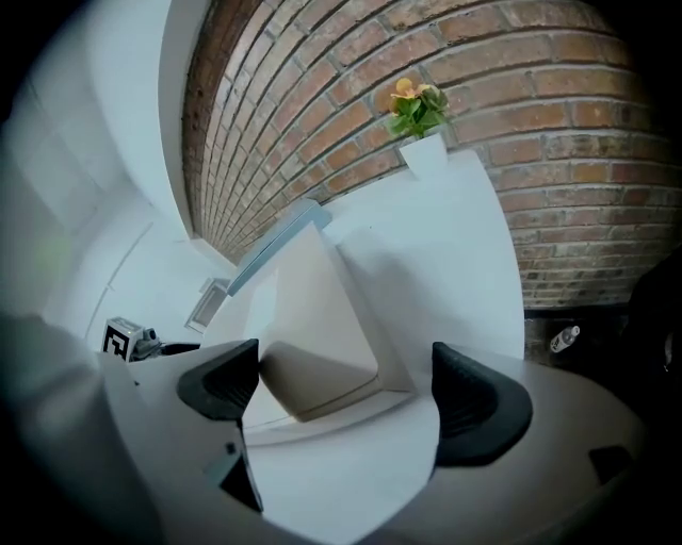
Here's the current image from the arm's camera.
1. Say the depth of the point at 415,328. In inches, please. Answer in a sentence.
Along the camera's viewing axis, the point at 415,328 is 4.6 in out.
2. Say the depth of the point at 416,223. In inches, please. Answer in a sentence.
Along the camera's viewing axis, the point at 416,223 is 7.6 in out.
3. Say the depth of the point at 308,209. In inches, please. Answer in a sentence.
Along the camera's viewing axis, the point at 308,209 is 13.5 in out.
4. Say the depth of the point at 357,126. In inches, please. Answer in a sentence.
Along the camera's viewing axis, the point at 357,126 is 11.2 in out.
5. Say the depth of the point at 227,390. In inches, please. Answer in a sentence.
Along the camera's viewing axis, the point at 227,390 is 1.8 in out.
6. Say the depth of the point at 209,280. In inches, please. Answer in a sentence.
Along the camera's viewing axis, the point at 209,280 is 84.1 in out.
